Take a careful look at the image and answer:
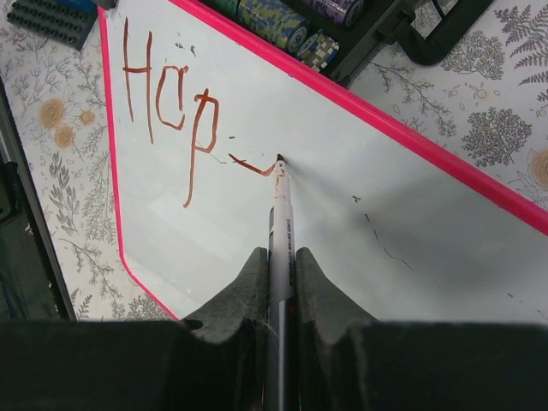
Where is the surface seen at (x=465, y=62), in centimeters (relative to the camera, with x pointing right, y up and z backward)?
(19.4, 14.5, -36.9)

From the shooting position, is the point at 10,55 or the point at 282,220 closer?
the point at 282,220

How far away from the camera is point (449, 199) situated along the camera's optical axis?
139 mm

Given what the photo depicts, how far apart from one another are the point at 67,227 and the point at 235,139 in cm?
35.0

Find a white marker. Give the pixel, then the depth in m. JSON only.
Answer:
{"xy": [280, 214], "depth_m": 0.151}

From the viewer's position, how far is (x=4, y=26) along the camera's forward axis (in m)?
0.530

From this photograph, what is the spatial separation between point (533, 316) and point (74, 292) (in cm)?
45.3

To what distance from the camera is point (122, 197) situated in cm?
31.9

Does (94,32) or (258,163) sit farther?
(94,32)

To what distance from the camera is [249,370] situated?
6.9 cm

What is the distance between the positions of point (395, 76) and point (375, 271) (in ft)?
0.904

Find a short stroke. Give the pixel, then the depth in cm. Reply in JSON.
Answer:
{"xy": [253, 165], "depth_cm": 19.8}

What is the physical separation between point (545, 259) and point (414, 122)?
0.884 ft

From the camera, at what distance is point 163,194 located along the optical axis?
271mm

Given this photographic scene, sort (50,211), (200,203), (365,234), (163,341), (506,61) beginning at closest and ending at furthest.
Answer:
(163,341) < (365,234) < (200,203) < (506,61) < (50,211)

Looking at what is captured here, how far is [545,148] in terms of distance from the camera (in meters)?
0.339

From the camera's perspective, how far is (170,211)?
0.277m

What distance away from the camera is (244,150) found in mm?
196

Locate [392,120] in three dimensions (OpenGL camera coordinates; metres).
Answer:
(0.046, 0.033, -0.142)
